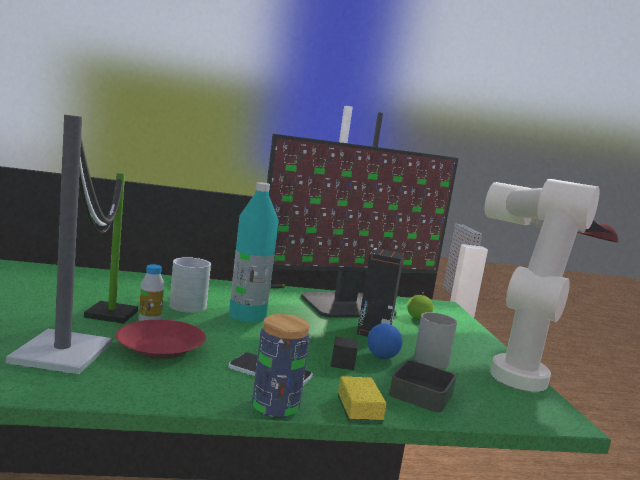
> Work out how far the monitor @ <355, 211> is from the camera's viewpoint. No need to be exact.
1.4 meters
> How far is the point at <301, 250> from me, looking through this camera? No need to be exact.
1.4 meters
> Out of the sponge @ <361, 400> and the ball @ <384, 341>, which one is the farther away?
the ball
